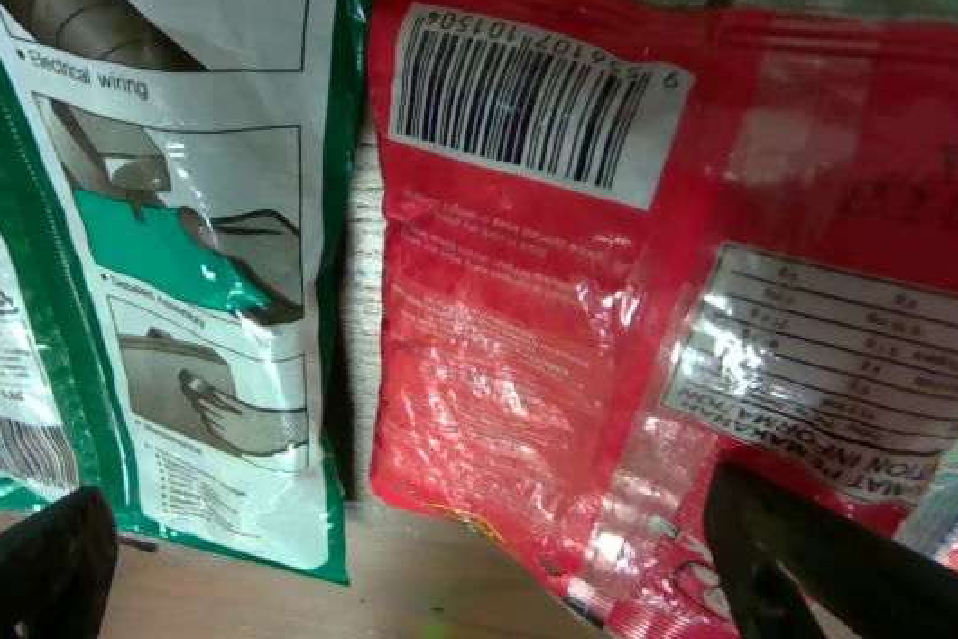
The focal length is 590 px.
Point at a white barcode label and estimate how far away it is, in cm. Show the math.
Position in the image: (518, 100)
Edges: (397, 66), (670, 141)
Size in the image = sqrt((670 - 397)^2 + (141 - 66)^2) = 283 px
True size: about 4.1 cm
Distance from the camera = focal length * true size / size in the image = 590 * 4.1 / 283 = 8.5 cm
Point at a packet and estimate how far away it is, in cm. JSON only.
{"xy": [82, 233], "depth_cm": 11.6}
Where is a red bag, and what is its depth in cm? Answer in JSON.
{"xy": [682, 177], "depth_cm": 7.9}
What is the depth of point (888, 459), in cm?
8.2
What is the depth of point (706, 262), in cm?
8.2
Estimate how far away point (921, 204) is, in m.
0.071
